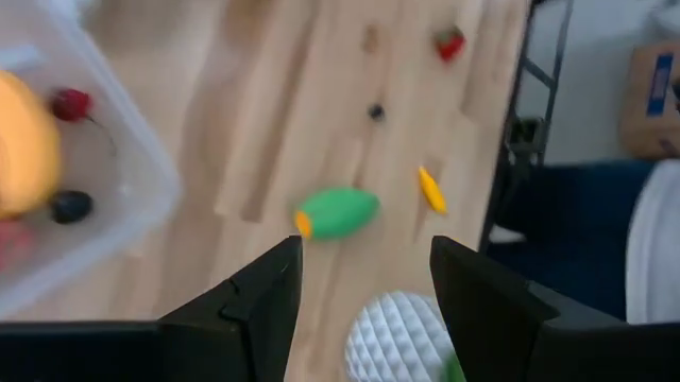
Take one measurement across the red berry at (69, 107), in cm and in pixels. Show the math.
Real size ≈ 2.2 cm
Edge pixels: (66, 120), (75, 89)
Size in the image = sqrt((75 - 66)^2 + (120 - 89)^2) = 32 px
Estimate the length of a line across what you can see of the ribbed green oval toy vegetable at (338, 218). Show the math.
Real size ≈ 4.7 cm
Edge pixels: (331, 189), (343, 235)
Size in the image = sqrt((343 - 331)^2 + (235 - 189)^2) = 48 px
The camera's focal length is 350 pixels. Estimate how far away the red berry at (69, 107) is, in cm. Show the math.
Distance = focal length * real size / size in the image = 350 * 2.2 / 32 = 24.1 cm
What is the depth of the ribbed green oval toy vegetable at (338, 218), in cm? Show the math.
Distance = focal length * real size / size in the image = 350 * 4.7 / 48 = 34.3 cm
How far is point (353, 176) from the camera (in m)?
0.387
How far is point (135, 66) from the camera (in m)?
0.271
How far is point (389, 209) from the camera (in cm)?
42.3
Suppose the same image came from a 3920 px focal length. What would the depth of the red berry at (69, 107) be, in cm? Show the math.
Distance = focal length * real size / size in the image = 3920 * 2.2 / 32 = 269.5 cm
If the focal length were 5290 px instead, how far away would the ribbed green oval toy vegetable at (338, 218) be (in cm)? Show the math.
Distance = focal length * real size / size in the image = 5290 * 4.7 / 48 = 518.0 cm
